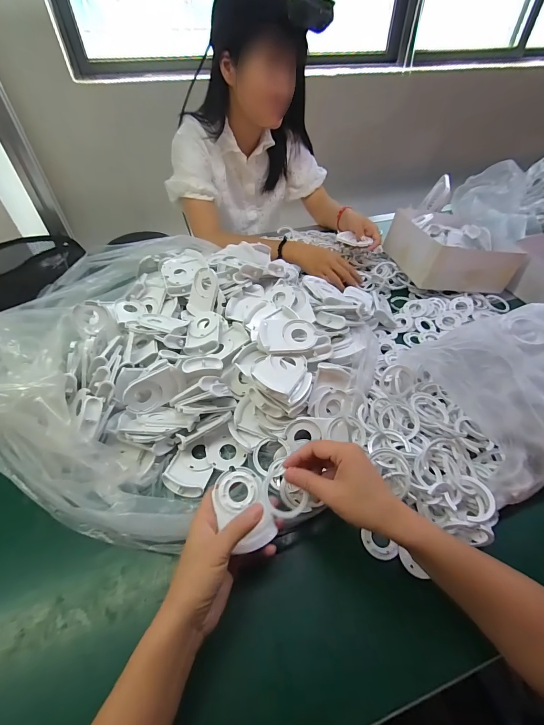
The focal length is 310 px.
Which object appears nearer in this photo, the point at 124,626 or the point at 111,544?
the point at 124,626

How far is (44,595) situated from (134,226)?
5.282 ft

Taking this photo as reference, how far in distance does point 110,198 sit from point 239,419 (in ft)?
4.881

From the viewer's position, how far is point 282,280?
560 mm

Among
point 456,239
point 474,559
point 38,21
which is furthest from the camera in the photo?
point 38,21

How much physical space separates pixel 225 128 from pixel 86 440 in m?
0.774

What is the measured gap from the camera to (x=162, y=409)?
469 millimetres

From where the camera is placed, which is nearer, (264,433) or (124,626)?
(124,626)

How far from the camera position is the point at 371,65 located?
1.364 metres

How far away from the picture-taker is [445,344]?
0.419 metres

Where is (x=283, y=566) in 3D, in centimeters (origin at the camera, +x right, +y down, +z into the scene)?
(1.4, 23.6, 36.0)

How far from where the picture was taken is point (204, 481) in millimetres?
408

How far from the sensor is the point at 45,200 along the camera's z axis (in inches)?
27.03

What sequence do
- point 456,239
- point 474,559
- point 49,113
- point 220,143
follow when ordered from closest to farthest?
point 474,559, point 456,239, point 220,143, point 49,113

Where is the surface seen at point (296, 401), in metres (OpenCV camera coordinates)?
(0.032, 0.053, 0.418)

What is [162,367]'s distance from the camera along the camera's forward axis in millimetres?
444

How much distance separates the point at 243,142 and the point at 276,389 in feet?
2.333

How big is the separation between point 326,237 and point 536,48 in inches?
65.92

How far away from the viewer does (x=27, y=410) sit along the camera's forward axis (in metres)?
0.378

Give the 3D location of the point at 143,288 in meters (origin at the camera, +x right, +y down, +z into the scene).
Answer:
(-0.240, -0.138, 0.585)

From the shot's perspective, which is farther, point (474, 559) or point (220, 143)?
point (220, 143)

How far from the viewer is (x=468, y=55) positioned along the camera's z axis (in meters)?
1.549

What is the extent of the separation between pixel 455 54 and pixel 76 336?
2.209 meters
